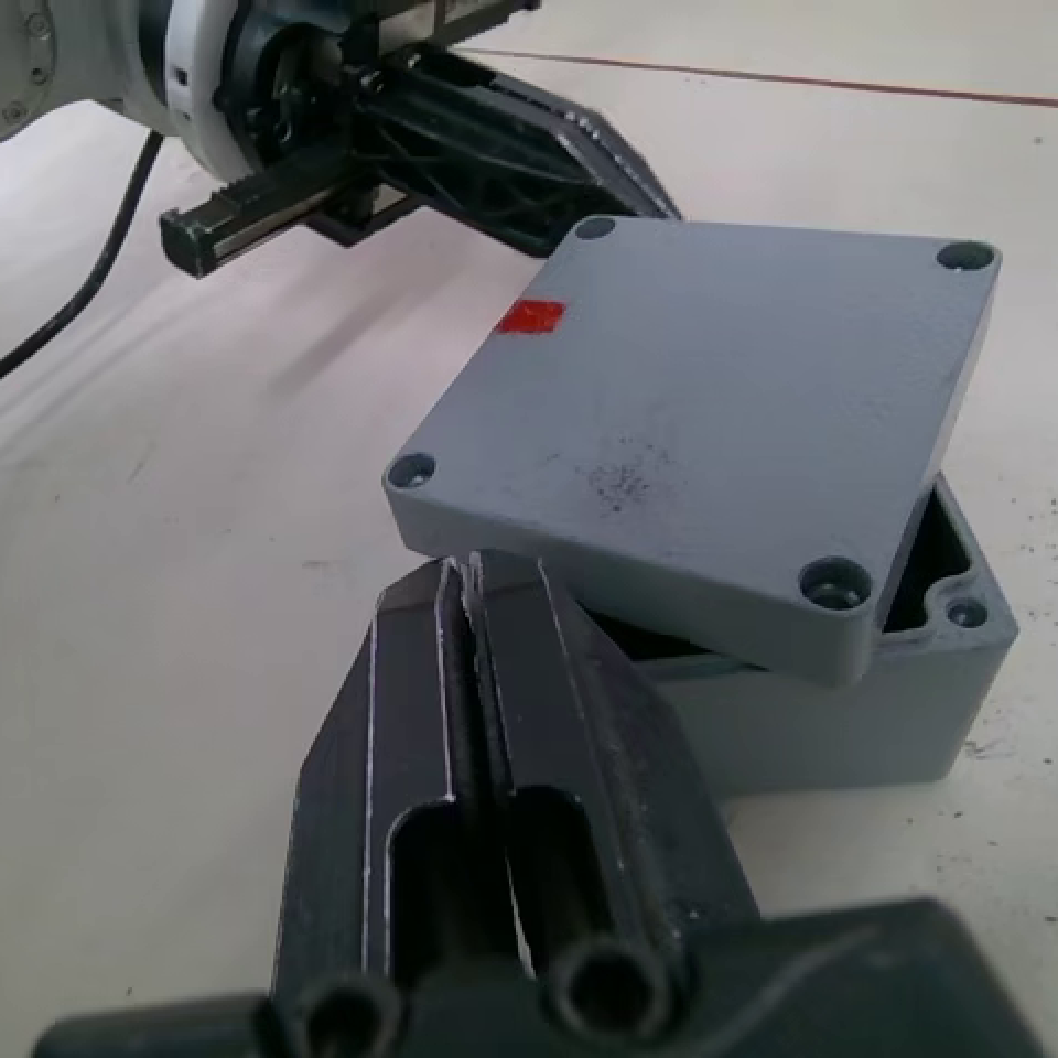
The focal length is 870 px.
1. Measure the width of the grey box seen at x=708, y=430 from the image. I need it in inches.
2.4
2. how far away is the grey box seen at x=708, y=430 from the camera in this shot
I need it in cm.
11.0
